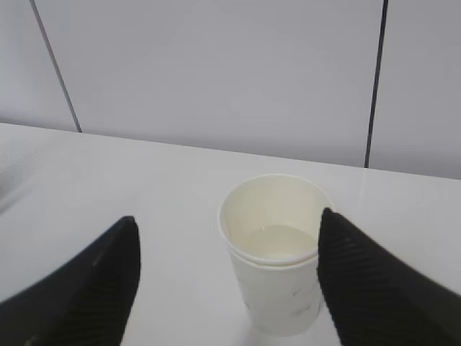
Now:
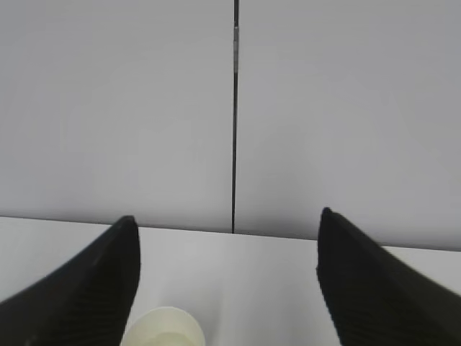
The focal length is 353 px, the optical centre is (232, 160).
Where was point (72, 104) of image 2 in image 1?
out of view
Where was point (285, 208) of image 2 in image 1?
[446, 132]
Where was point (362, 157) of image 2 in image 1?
out of view
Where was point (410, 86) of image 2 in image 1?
out of view
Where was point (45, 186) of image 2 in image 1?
[164, 101]
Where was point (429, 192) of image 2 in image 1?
out of view
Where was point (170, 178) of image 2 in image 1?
[294, 84]
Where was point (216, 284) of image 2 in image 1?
[343, 210]
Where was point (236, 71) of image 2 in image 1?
out of view
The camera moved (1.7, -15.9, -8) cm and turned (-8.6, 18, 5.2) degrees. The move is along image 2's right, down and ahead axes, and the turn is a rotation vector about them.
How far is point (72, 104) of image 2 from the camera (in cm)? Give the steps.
In image 1: out of view, so can't triangulate
Estimated depth ≈ 37.5 cm
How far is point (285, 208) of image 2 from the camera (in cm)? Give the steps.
In image 1: (446, 132)
Lens distortion: small
With the camera's turn undone = (446, 132) rotated by (8.6, -18, -5.2) degrees = (313, 71)
Parallax in y = 71 − 208 = -137 px
Pixels from centre = 71 − 160 = -89 px
Depth = (focal length × move down − pixels from centre × move ahead) / parallax = (353 × (-15.9) − (-89) × (-8)) / (-137) = (-5612.7 − 712) / (-137) = -6324.7 / (-137) = 46.2 cm
